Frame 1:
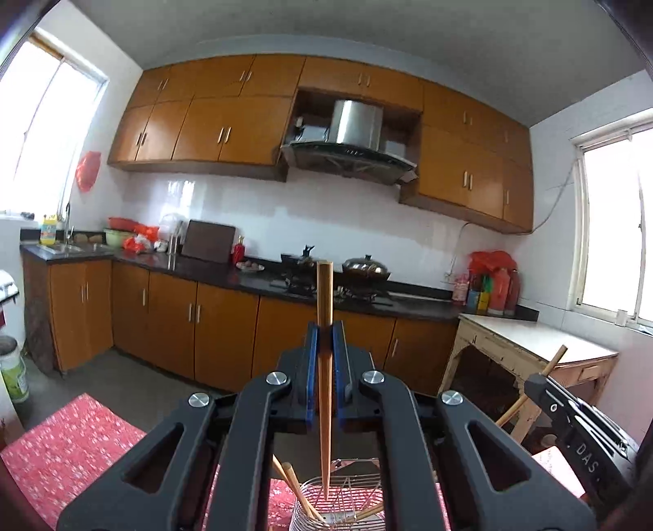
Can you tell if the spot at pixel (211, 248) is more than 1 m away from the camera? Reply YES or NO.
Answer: YES
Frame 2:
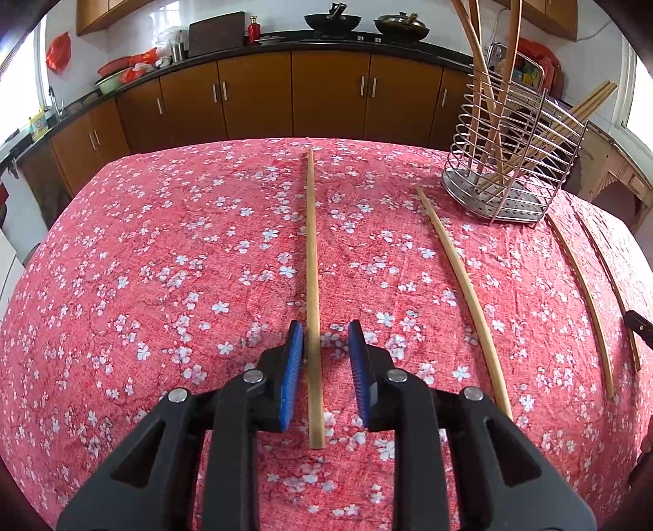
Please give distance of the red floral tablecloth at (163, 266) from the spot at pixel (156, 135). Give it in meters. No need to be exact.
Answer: 1.6 m
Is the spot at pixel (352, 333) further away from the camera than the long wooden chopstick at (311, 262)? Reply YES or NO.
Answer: NO
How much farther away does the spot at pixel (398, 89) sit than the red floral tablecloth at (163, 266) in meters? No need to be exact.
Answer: 0.9 m
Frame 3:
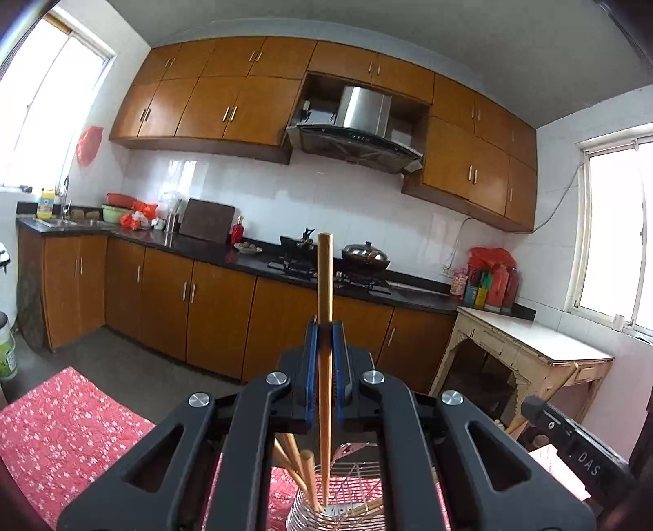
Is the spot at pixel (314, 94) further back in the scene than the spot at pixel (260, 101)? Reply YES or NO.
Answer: YES
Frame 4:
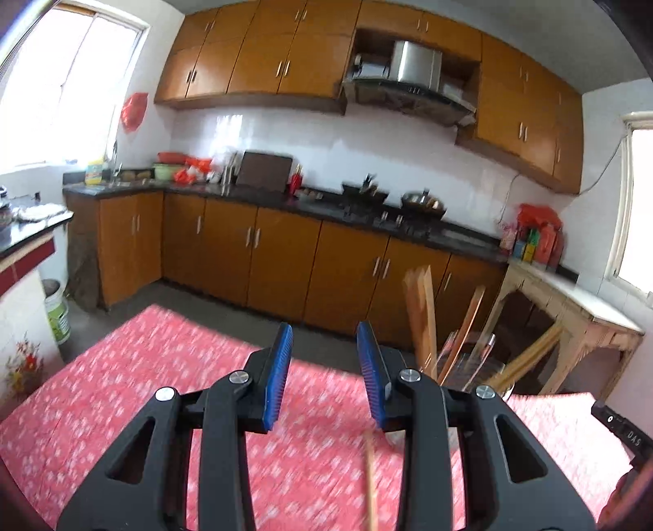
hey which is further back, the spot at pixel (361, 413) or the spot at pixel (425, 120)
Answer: the spot at pixel (425, 120)
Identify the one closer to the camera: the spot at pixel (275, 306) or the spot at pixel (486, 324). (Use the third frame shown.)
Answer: the spot at pixel (486, 324)
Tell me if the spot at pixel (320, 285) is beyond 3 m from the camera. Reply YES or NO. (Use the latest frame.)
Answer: NO
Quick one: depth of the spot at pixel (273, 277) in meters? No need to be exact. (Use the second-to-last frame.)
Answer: 1.3 m
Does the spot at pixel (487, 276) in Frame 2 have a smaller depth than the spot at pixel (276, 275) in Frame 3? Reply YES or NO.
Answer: YES
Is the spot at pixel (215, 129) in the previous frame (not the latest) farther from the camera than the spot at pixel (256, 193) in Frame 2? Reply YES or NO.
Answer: YES
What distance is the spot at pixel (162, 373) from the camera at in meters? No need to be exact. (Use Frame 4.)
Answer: 0.3 m
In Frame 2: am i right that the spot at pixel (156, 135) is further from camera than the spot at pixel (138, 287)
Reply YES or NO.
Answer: YES
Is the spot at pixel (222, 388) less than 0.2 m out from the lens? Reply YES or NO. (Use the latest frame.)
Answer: YES
